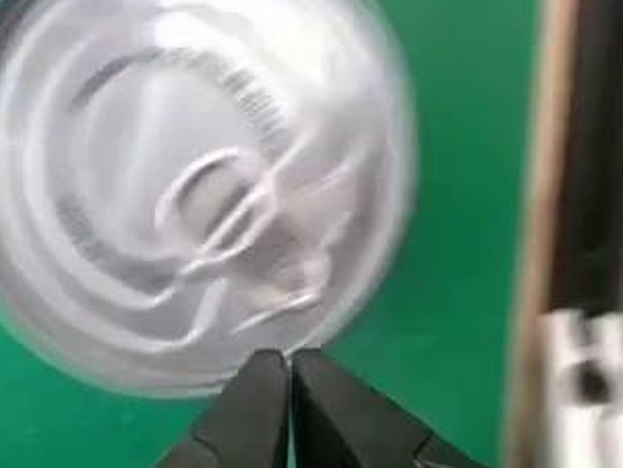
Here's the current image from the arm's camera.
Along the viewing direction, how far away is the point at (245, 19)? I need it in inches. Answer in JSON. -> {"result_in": 5.3}
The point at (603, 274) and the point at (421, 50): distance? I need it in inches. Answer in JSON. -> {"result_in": 2.7}
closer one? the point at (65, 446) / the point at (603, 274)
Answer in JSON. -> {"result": "point at (603, 274)"}
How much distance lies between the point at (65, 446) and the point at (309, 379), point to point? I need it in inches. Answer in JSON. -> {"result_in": 5.3}
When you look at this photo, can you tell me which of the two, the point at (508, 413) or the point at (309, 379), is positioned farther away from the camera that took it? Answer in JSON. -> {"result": "point at (508, 413)"}
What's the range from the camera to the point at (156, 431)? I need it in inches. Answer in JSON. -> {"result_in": 7.4}
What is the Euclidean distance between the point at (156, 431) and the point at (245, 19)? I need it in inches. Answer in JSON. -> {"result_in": 4.6}
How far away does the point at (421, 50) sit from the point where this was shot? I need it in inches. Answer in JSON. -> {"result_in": 6.4}
